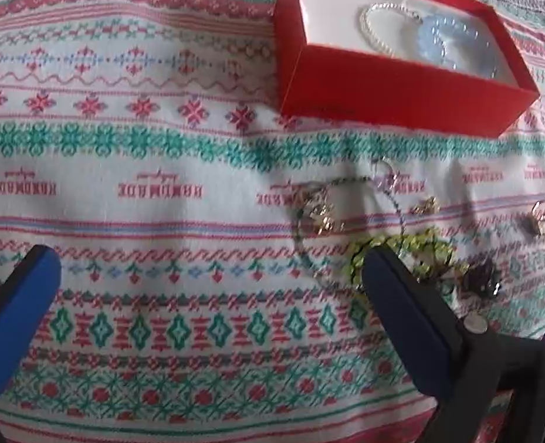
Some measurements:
Input: Which of the point at (121, 408) and the point at (450, 91) is the camera farther from?
Output: The point at (450, 91) is further away.
Input: How far do you reckon the point at (332, 138) is from the point at (70, 256)? Roughly is fine.
Output: Around 152 millimeters, point to point.
Input: Where along the depth axis is the point at (178, 233), counting from the camera? Roughly is fine.
Output: 165 millimeters.
Input: Given the point at (352, 220) and the point at (70, 256), return the one closer to the camera.
Output: Going with the point at (70, 256).
Input: Work out how far the point at (332, 138) is from the camera's viewpoint. Roughly is fine.
Output: It's 200 millimeters away.
Input: For this image, determine the depth of the point at (131, 115). Roughly is fine.
Output: Estimated at 171 millimeters.
Input: How far is the point at (352, 220) to the point at (178, 233)? Roughly is fine.
Output: About 92 millimeters, straight-line.
